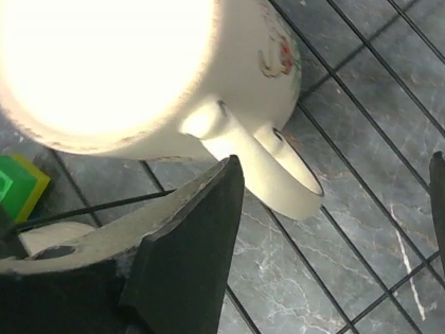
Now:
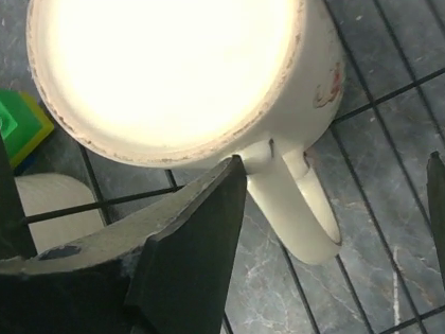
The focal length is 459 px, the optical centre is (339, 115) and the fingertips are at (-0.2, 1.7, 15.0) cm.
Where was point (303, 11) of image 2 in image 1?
out of view
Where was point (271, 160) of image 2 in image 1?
[224, 119]
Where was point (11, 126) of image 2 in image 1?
[7, 185]
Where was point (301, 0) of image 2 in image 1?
out of view
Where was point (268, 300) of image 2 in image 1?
[285, 288]
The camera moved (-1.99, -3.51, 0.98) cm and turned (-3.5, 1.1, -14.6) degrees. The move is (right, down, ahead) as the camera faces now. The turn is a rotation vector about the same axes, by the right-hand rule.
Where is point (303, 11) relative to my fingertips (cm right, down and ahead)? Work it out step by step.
In image 1: out of view, so can't triangulate
Depth by eye ~ 14.8 cm
Right of the camera = (x - centre x) * depth / focal length = (303 - 339) * 14.8 / 459 = -1.2 cm
Down from the camera = (y - centre y) * depth / focal length = (11 - 115) * 14.8 / 459 = -3.4 cm
Offset = (right, down, depth) - fingertips = (-1.2, -3.4, 14.8) - (-0.2, 1.7, 15.0) = (-1.0, -5.1, -0.2) cm
Is that point where the fingertips would close? no
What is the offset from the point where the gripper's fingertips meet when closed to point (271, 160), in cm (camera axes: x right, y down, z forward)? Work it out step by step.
In image 1: (224, 119)
Lens distortion: small
Without the rotation = (224, 119) rotated by (3.5, -1.1, 14.6) degrees = (221, 61)
Disparity in y = 61 - 160 = -99 px
Pixels from centre = 61 - 115 = -54 px
Depth = (focal length * move down - pixels from centre * move ahead) / disparity = (459 * (-3.51) - (-54) * 0.98) / (-99) = (-1611.09 - (-52.92)) / (-99) = -1558.17 / (-99) = 15.7 cm
Right of the camera = (x - centre x) * depth / focal length = (271 - 339) * 15.7 / 459 = -2.3 cm
Down from the camera = (y - centre y) * depth / focal length = (160 - 115) * 15.7 / 459 = 1.5 cm
Offset = (right, down, depth) - fingertips = (-2.3, 1.5, 15.7) - (-0.2, 1.7, 15.0) = (-2.1, -0.2, 0.7) cm
Is that point where the fingertips would close? maybe
